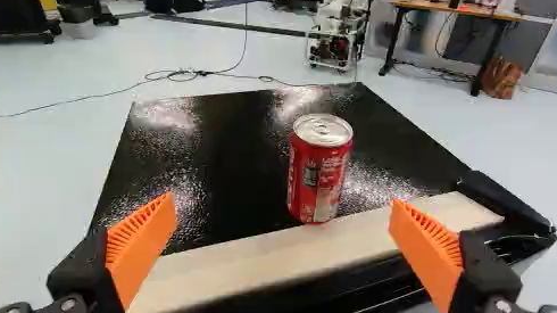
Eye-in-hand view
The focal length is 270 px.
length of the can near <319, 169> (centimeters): 11
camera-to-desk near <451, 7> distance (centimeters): 247
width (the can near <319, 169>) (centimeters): 6
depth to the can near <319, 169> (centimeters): 24
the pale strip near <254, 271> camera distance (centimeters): 25
